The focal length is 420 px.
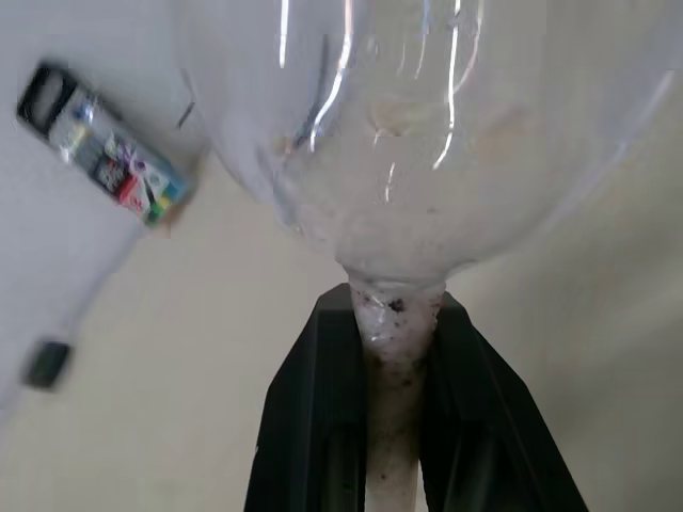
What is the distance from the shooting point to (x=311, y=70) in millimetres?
71

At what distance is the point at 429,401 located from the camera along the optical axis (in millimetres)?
68

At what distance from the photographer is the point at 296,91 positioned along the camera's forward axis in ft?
0.241

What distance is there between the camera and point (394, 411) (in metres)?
0.070

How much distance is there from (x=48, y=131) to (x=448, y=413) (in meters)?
0.564

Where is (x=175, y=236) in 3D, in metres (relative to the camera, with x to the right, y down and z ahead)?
(-0.185, -0.025, 0.485)

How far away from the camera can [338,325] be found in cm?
6.9

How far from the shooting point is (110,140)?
462 mm

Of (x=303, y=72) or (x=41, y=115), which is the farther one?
(x=41, y=115)

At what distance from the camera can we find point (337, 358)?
6.3 cm

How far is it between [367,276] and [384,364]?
0.048 ft

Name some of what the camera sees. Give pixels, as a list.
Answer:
- wine glass (427,140)

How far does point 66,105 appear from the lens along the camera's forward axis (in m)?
0.459

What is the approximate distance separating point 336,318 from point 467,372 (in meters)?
0.022

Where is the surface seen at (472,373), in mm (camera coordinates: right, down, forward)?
(20, 17, 63)

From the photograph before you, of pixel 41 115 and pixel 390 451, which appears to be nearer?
pixel 390 451

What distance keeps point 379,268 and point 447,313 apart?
0.056 feet
